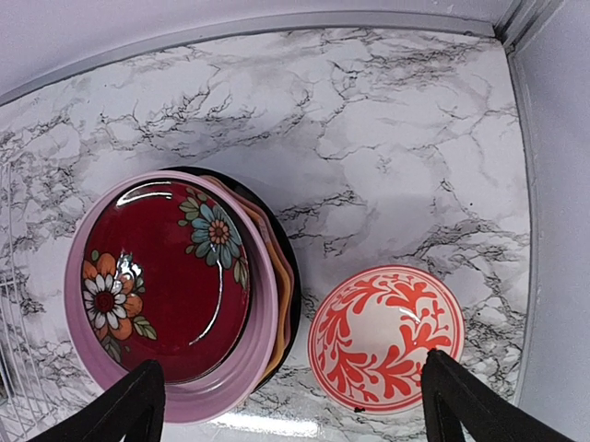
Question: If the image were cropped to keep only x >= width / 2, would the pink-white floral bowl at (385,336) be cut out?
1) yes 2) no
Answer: 2

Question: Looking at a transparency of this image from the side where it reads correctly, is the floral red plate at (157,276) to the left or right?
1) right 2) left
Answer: 2

